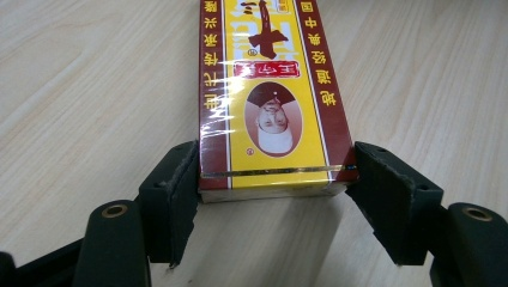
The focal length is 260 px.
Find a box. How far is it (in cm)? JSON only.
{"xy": [276, 146], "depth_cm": 8.4}
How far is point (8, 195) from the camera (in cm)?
10.6
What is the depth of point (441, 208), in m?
0.064
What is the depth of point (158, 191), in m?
0.063
